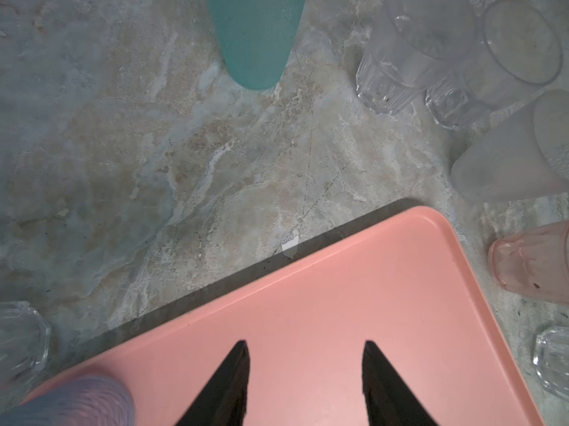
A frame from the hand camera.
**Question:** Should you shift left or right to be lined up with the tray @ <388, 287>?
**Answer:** right

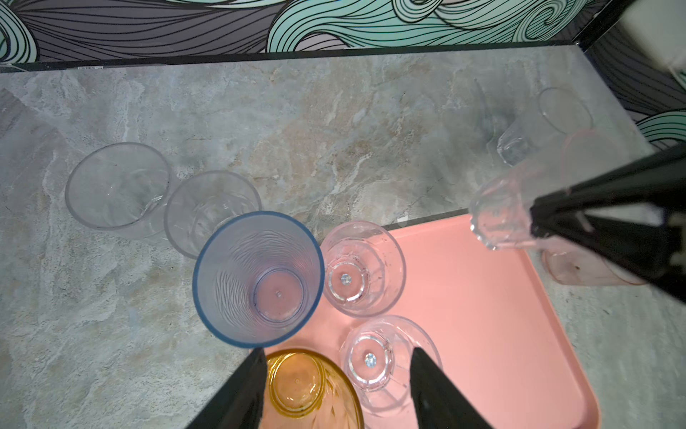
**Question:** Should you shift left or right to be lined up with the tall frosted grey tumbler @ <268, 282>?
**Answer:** left

